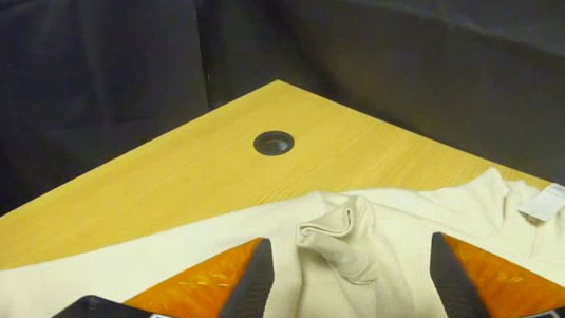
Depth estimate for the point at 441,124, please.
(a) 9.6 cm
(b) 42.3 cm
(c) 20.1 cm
(b)
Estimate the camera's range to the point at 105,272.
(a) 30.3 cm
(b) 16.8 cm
(a)
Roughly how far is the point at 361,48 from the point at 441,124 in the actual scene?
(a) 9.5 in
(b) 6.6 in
(b)
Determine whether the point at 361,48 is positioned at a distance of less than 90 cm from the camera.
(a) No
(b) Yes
(b)
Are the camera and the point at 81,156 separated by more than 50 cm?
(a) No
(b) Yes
(b)
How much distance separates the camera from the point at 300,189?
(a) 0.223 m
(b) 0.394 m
(b)
